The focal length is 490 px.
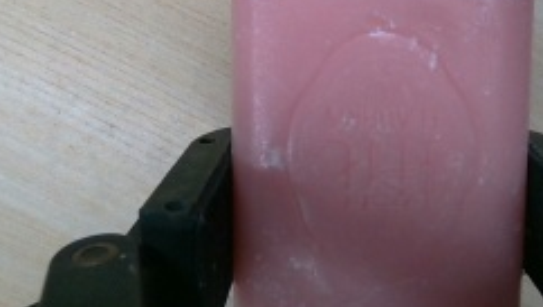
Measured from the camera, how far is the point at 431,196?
80 millimetres

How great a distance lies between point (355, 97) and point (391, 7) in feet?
0.051

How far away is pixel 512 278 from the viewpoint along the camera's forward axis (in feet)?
0.268

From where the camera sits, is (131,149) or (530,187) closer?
(530,187)

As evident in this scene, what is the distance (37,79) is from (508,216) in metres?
0.124

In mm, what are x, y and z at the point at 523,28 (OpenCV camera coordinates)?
(41, -20, 74)

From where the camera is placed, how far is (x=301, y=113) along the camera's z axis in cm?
8.1

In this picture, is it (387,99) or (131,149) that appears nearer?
(387,99)

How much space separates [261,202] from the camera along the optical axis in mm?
85

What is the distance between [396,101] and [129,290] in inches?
1.88

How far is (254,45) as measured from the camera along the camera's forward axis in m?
0.081

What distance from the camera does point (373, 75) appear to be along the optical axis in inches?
3.06

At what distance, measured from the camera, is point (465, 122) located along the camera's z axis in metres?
0.077

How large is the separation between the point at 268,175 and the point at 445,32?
0.038m

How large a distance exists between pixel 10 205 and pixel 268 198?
0.096 m

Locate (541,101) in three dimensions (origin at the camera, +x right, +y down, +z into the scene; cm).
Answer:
(7.0, -1.3, 11.8)

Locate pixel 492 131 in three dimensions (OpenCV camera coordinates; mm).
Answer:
(37, -4, 77)

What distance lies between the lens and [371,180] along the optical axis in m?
0.081

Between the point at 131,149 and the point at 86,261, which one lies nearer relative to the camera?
the point at 86,261

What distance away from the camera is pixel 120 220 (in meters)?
0.143
